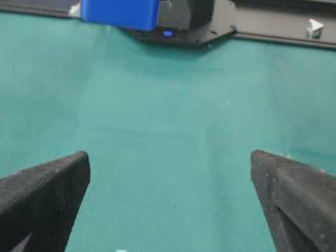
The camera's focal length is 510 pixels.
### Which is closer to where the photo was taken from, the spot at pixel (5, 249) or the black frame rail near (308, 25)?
The spot at pixel (5, 249).

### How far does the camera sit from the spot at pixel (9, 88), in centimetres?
Roughly 62.2 centimetres.

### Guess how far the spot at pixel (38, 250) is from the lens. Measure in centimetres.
Roughly 12.1 centimetres.

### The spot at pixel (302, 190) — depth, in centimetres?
Roughly 10.5 centimetres.

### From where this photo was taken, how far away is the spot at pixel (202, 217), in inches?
Roughly 20.0 inches.

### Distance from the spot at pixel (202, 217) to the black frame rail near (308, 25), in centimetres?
Roughly 45.2 centimetres.

